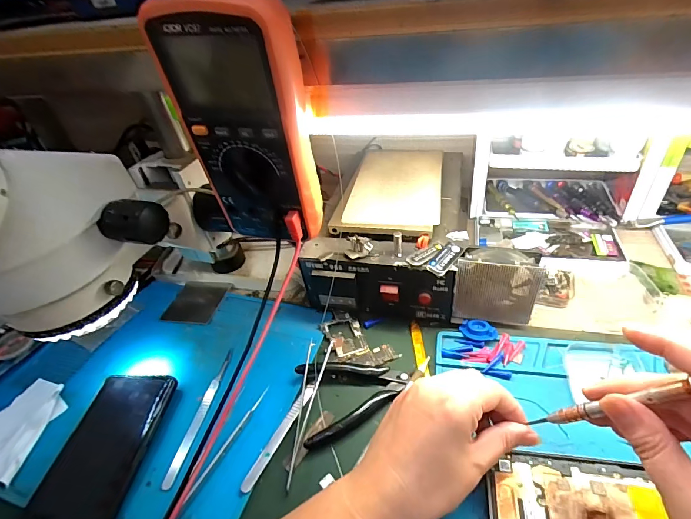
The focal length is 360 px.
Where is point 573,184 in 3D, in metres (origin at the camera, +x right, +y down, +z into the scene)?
(0.360, -0.118, 0.542)

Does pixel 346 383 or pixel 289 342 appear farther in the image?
pixel 289 342

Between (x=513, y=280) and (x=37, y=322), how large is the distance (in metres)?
0.39

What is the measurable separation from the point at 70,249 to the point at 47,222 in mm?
31

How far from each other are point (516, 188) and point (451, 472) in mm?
476

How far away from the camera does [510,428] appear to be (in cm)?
25.4

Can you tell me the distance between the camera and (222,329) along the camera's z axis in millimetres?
437

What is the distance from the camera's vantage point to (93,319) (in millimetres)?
290

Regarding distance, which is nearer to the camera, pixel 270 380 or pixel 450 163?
pixel 270 380

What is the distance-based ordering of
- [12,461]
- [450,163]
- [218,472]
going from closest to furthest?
[218,472] < [12,461] < [450,163]

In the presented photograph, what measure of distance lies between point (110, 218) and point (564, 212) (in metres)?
0.51

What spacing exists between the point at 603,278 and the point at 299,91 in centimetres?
39.0

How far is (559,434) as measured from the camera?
0.953 ft

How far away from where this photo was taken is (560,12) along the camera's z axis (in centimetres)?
19.8

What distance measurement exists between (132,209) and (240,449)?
0.709 feet

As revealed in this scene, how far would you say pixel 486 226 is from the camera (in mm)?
507

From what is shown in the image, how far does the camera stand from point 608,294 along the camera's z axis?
387 mm

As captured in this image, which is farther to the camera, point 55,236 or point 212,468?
point 212,468

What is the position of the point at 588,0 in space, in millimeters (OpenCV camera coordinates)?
(138, -146, 192)

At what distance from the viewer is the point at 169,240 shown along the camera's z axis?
35.5 cm

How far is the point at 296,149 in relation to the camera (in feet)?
0.86

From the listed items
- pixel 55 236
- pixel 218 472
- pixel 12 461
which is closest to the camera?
pixel 55 236

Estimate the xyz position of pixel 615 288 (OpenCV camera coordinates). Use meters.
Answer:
(0.307, 0.033, 0.389)
